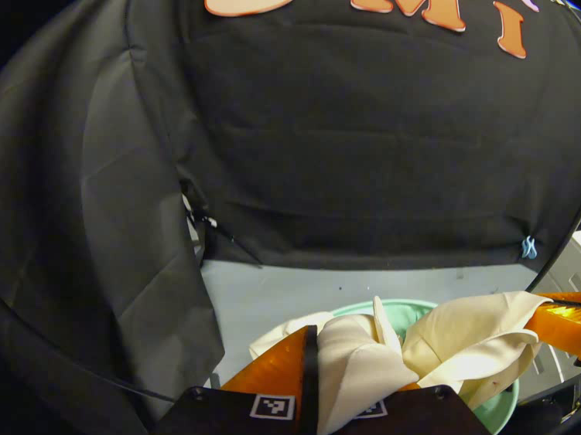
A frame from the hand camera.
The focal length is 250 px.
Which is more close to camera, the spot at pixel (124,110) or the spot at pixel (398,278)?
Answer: The spot at pixel (124,110).
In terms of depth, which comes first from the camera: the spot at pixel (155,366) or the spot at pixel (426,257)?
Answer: The spot at pixel (155,366).
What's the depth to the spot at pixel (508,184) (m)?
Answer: Around 0.730 meters.
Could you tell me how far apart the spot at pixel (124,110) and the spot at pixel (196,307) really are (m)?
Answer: Around 0.726 meters.
